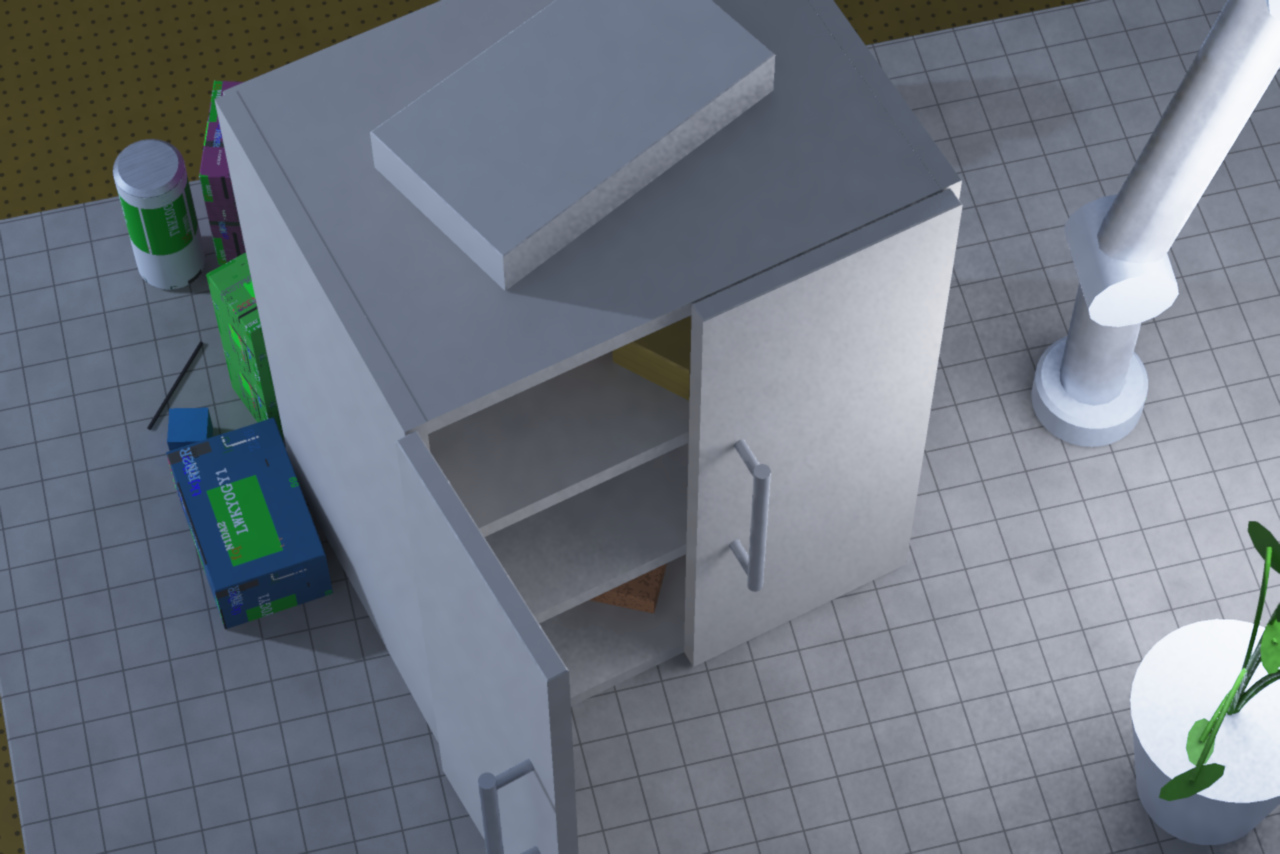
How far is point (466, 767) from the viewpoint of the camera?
2058 millimetres

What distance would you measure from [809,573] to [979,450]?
204mm

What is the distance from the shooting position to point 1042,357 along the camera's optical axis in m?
2.296

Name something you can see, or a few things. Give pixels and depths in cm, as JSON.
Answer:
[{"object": "can", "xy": [160, 213], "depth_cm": 227.3}]

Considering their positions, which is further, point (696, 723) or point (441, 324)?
point (696, 723)

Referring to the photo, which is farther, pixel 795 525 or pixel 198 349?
pixel 198 349

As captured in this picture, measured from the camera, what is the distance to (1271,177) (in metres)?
2.418

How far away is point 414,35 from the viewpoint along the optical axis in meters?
1.903

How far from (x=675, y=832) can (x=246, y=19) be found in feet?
5.806

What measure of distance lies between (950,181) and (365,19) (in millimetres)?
1907

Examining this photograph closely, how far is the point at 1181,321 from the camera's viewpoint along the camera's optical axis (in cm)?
235.0

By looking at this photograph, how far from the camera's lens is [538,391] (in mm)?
1949

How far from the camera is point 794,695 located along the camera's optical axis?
7.186ft

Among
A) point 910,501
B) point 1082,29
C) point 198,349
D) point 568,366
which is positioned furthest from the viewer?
point 1082,29

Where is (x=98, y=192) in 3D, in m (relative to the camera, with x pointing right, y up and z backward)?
(-0.627, 0.271, -3.522)

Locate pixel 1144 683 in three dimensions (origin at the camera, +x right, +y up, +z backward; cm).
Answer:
(34.1, -17.4, -206.0)

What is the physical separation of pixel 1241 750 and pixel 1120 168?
0.574 metres

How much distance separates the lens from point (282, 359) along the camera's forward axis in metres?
2.079
